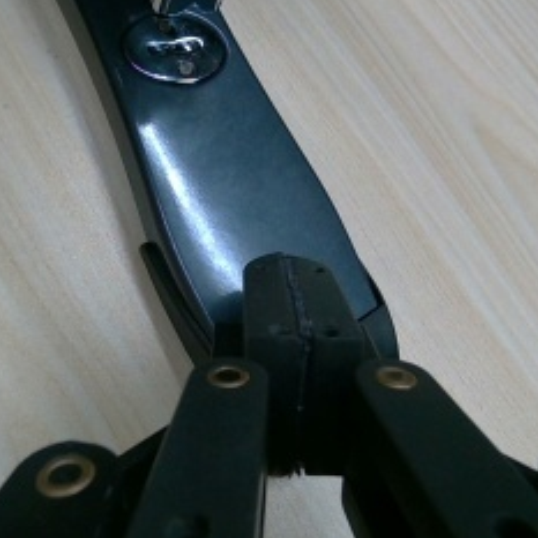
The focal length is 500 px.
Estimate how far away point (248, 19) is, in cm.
16.6
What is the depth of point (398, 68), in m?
0.182
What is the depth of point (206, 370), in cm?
7.1
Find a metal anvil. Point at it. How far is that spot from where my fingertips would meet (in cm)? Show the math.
Where the fingertips would meet: at (279, 296), depth: about 11.2 cm
Metal anvil: at (176, 47), depth: about 13.0 cm
Ahead = object depth - fingertip depth = 13.0 - 11.2 = 1.8 cm
Right of the fingertips: about -2.5 cm
Down from the fingertips: about -6.4 cm
Total distance = sqrt(ahead^2 + right^2 + down^2) = sqrt(1.8^2 + (-2.5)^2 + (-6.4)^2) = 7.1 cm
